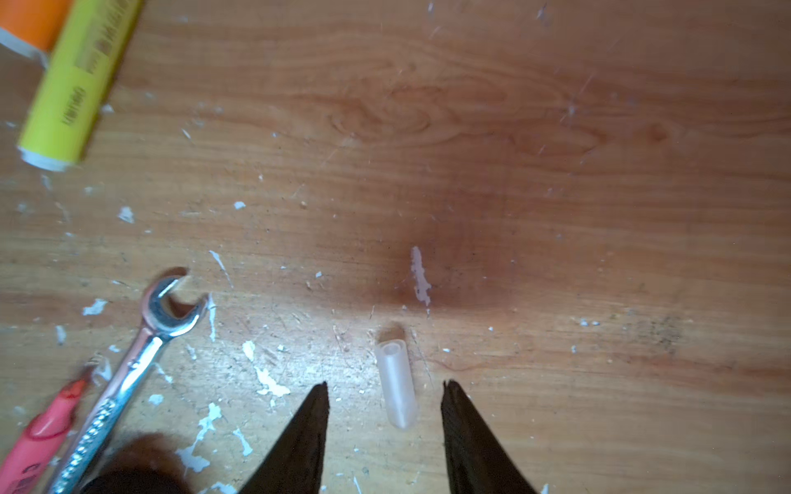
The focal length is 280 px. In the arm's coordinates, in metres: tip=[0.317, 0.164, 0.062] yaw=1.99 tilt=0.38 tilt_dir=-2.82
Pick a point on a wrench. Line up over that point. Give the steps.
Wrench: at (160, 326)
Where the gripper would land: (380, 338)
Gap right in the picture ≈ -0.100 m
Gap up in the picture ≈ 0.011 m
Picture right, in the arm's axes = (cos(yaw), sin(yaw)) = (cos(1.99), sin(1.99)) = (-0.407, 0.913)
Picture up, in the arm's axes = (-sin(yaw), cos(yaw)) = (-0.913, -0.407)
Move = gap right × picture right + gap up × picture up = -0.100 × (-0.407, 0.913) + 0.011 × (-0.913, -0.407) = (0.031, -0.096) m
Goal = tip + move = (0.317, 0.164) + (0.031, -0.096) = (0.348, 0.068) m
Distance to move = √(0.031² + (-0.096)²) = 0.101 m
Lined up before moving (within 0.02 m)? 0.101 ≥ 0.02, so no
